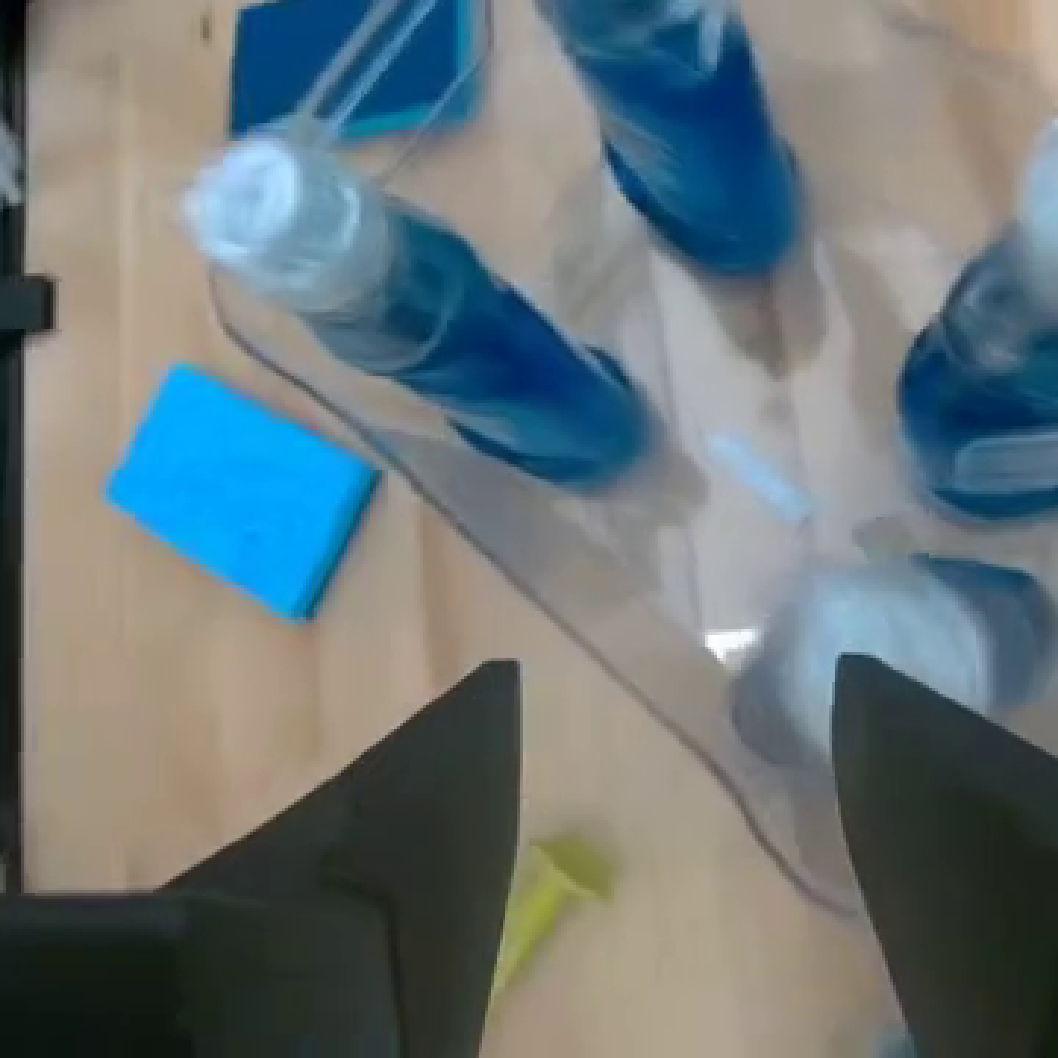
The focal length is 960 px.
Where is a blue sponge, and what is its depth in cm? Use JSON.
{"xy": [230, 480], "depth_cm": 36.4}
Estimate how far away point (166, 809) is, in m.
0.371
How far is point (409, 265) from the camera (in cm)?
20.6
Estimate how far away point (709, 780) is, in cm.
30.3
